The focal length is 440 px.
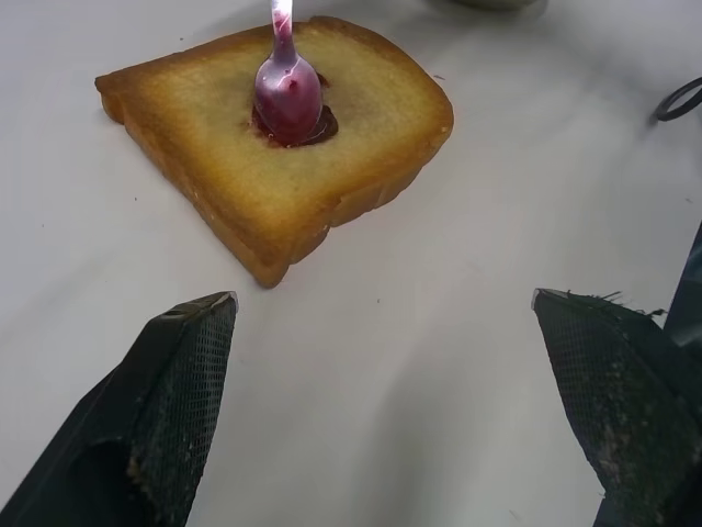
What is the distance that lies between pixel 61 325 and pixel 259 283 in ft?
0.214

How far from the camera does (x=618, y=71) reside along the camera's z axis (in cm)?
29.7

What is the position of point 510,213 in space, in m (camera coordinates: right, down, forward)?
(0.077, -0.027, 0.207)

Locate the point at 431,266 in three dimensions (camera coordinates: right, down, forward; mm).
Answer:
(34, -2, 182)

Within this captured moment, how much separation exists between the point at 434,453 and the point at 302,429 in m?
0.045

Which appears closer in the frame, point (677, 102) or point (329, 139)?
point (329, 139)

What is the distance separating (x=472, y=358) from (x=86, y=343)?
134 mm

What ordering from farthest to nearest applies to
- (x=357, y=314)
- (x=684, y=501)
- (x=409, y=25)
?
(x=409, y=25), (x=357, y=314), (x=684, y=501)

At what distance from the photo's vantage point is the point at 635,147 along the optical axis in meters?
0.256

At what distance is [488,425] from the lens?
153 mm

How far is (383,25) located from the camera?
0.881 ft

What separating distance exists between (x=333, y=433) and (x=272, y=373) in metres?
0.028

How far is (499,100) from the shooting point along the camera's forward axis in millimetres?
252

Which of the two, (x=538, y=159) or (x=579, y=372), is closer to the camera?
(x=579, y=372)

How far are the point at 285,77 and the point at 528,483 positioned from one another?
0.567ft

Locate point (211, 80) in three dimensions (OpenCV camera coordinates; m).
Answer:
(-0.060, -0.082, 0.187)

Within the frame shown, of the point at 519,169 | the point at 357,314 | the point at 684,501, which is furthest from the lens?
the point at 519,169

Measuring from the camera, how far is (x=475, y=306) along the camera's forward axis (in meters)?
0.176

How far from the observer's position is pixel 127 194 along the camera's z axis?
17.1cm

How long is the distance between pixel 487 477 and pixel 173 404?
0.379ft

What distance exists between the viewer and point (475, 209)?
204mm

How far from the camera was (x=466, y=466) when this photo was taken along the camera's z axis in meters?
0.144

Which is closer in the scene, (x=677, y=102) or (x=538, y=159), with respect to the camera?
(x=538, y=159)
